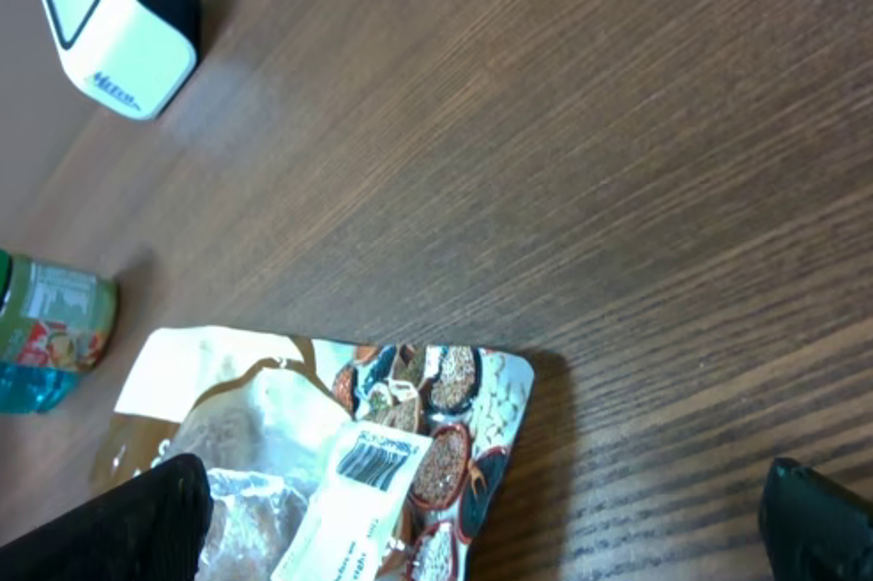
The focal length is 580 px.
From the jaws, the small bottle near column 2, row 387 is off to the left as seen in the photo.
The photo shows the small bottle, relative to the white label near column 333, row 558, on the left.
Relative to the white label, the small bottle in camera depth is farther.
